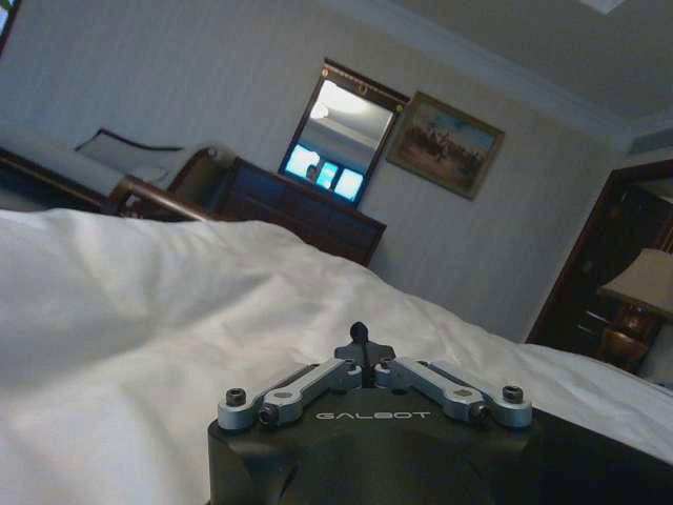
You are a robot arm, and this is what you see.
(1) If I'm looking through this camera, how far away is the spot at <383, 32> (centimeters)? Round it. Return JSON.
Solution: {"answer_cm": 326}
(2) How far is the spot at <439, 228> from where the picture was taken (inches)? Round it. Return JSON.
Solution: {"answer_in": 134}
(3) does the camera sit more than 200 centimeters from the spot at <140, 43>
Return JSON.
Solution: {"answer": true}
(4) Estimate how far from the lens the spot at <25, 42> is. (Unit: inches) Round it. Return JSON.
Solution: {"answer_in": 125}
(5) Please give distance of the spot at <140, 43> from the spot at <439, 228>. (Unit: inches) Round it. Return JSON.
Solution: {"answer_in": 109}
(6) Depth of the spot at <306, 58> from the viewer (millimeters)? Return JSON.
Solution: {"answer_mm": 3262}
